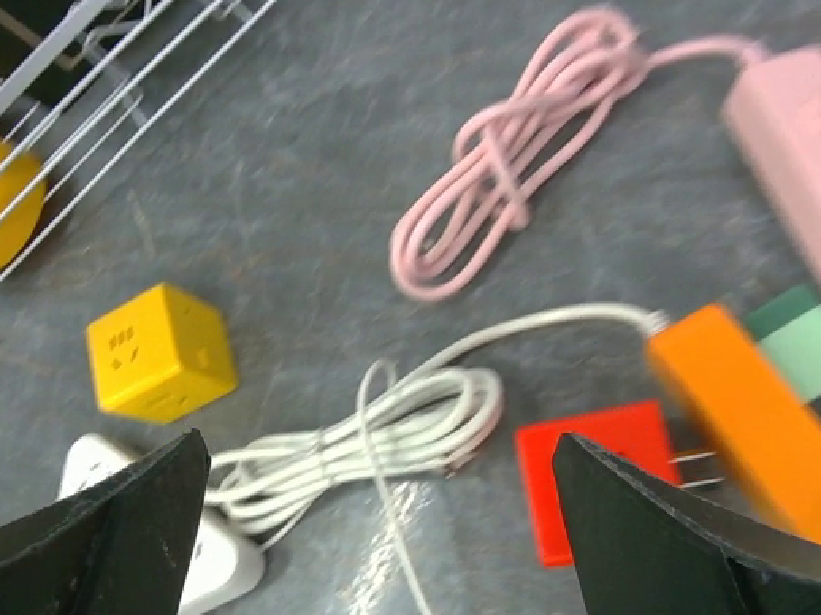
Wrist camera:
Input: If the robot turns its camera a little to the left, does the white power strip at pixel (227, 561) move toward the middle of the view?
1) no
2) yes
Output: 2
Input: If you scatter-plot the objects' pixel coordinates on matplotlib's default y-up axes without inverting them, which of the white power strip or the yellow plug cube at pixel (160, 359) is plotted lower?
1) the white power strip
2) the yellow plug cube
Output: 2
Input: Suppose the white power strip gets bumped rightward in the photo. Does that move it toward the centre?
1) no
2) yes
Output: 2
